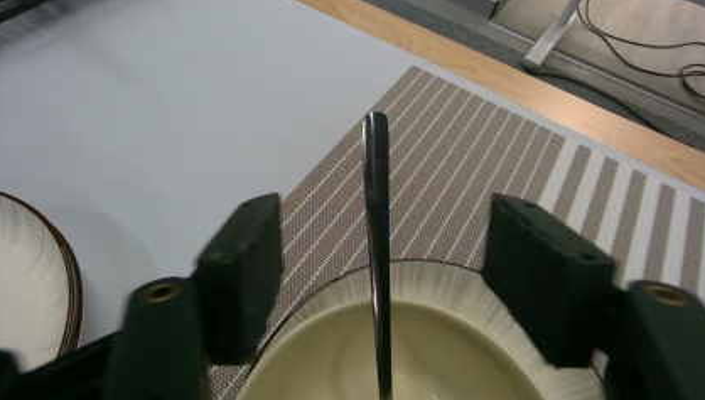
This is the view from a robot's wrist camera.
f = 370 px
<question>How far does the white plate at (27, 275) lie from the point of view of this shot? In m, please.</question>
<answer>approximately 0.196 m</answer>
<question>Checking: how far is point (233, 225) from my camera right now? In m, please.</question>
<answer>approximately 0.081 m</answer>
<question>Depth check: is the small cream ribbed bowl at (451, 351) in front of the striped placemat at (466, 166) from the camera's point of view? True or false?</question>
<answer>true</answer>
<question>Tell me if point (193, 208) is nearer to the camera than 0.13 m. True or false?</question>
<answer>false</answer>
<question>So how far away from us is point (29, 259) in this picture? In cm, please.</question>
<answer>approximately 19.8 cm</answer>
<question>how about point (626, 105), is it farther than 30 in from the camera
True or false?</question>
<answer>true</answer>
